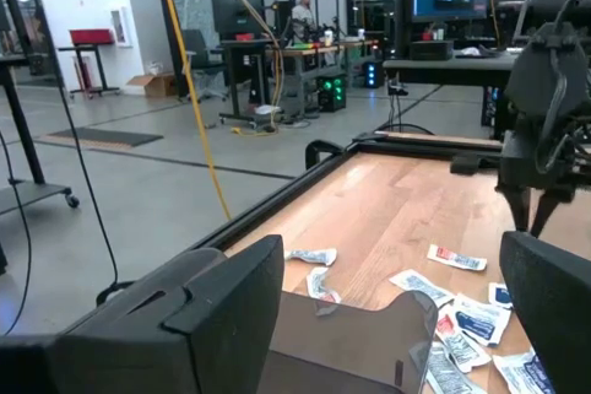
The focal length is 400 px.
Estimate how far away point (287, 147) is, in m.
3.729
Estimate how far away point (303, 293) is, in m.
0.383
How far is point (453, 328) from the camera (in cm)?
33.1
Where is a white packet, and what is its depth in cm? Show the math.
Pixel: (407, 279)
Opposite edges: (397, 273), (448, 301)
Span in the image = sqrt((448 - 397)^2 + (301 - 273)^2) = 58 px
Physical span ≈ 5.9 cm
Depth = focal length * physical span / span in the image = 400 * 5.9 / 58 = 40.7 cm
